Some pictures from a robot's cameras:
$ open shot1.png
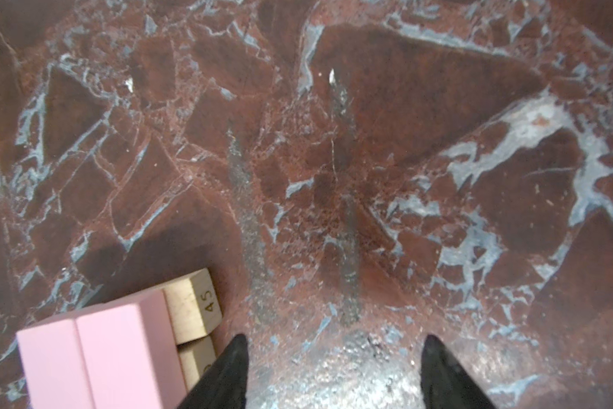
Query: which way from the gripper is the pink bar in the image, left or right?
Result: left
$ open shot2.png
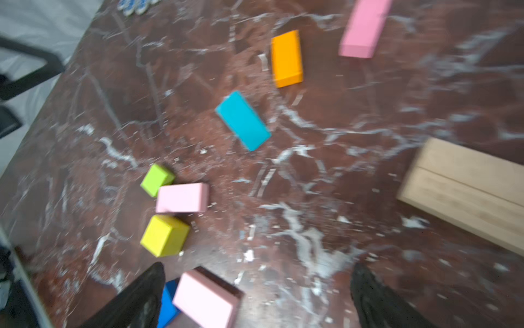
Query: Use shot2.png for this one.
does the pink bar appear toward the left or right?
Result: right
